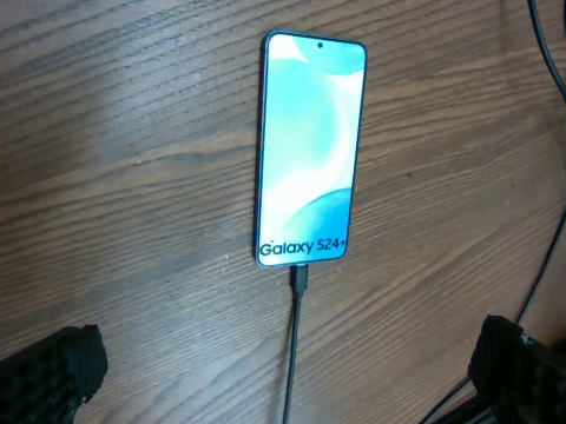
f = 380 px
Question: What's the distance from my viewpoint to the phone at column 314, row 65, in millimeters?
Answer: roughly 249mm

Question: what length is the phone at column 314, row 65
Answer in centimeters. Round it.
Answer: roughly 16cm

